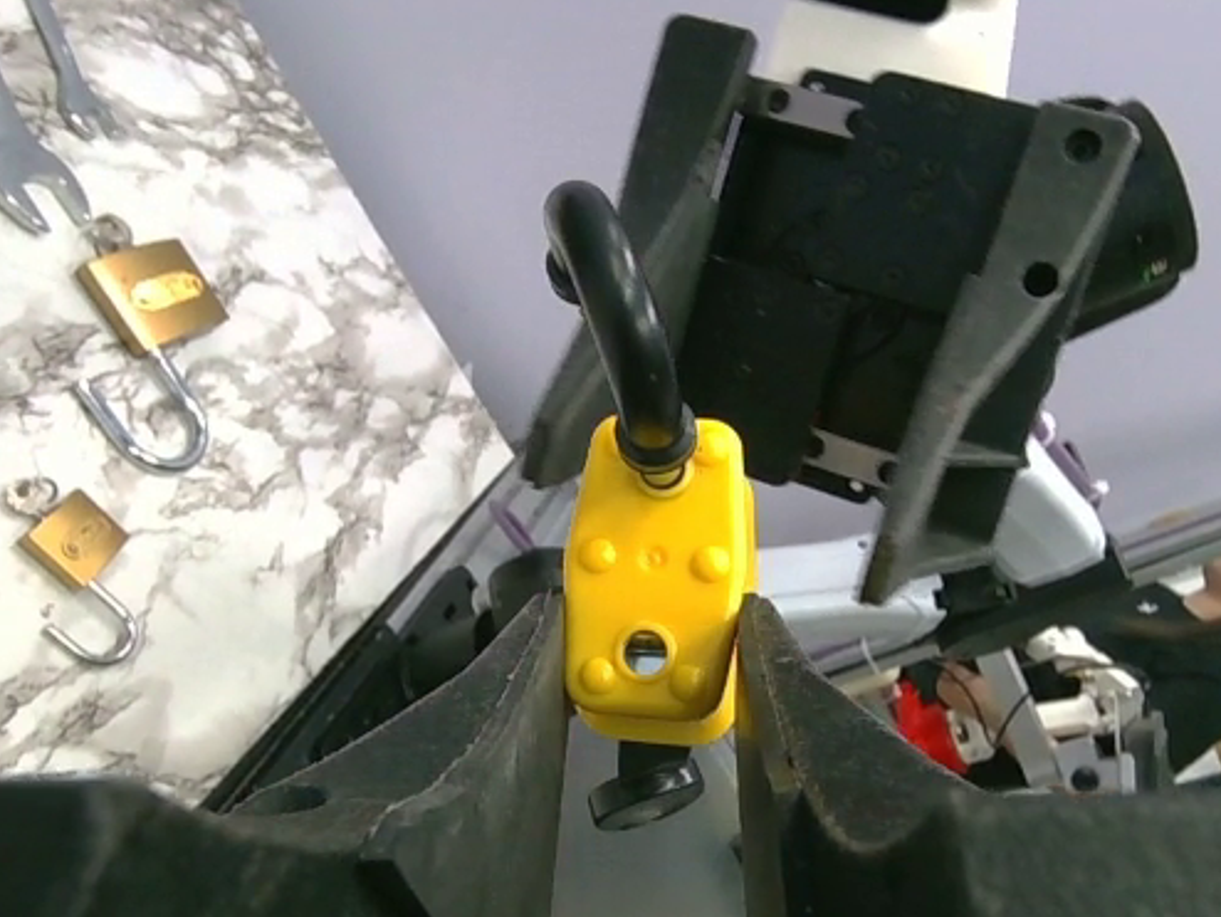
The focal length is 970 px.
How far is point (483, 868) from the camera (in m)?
0.081
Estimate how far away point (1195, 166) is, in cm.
66.3
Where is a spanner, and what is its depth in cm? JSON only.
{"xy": [16, 164], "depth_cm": 46.4}
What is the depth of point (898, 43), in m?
0.239
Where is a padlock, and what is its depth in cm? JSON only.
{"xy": [149, 290], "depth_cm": 50.0}
